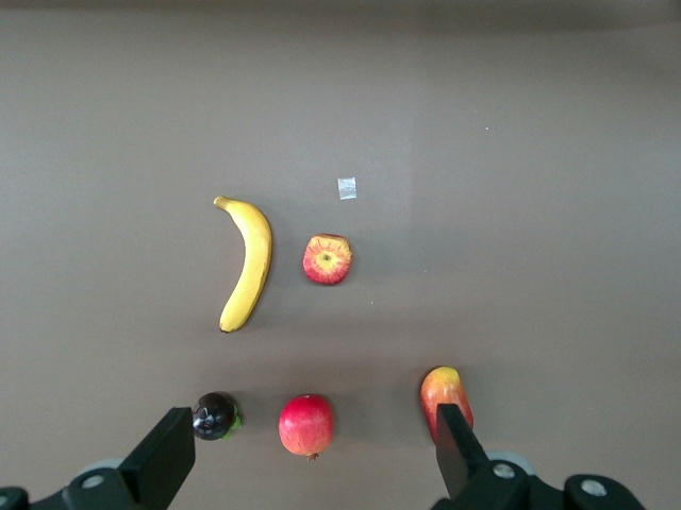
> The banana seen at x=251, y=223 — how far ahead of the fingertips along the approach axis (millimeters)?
406
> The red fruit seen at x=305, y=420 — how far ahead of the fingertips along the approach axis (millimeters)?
366
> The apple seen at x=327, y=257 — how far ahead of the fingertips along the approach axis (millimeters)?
375
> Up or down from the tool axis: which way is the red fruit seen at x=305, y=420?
down
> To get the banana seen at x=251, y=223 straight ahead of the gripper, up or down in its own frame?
up
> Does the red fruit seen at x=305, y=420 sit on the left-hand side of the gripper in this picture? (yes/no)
yes
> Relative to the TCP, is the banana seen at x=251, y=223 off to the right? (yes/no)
no
